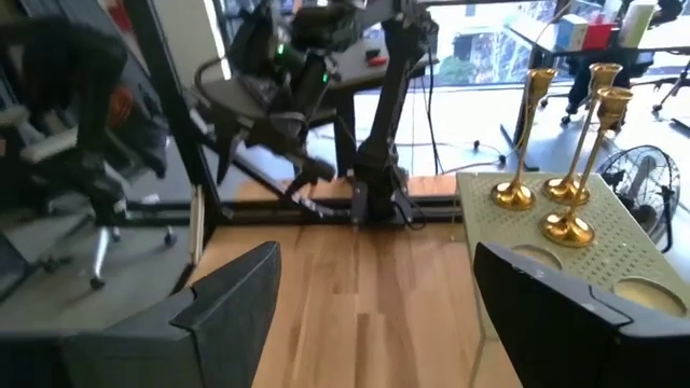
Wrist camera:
1. What is the depth value of the holders @ (557, 196)? In meters, please. Number only.
0.53
2. What is the depth value of point (244, 285)? In meters, please. Number only.
0.08
3. What is the depth value of point (447, 286)? In meters, please. Number only.
0.60
4. What is the depth value of point (10, 215)? In meters, please. Number only.
2.36
5. What is the depth value of point (165, 164)? In meters, please. Number only.
1.83
6. What is the depth value of point (529, 165)? In meters, please. Number only.
2.50
7. Which is further into the scene, point (488, 50) or point (590, 314)?
point (488, 50)
8. Determine the distance from point (10, 215) to the holders @ (557, 196). In meters, please. Number only.
3.22
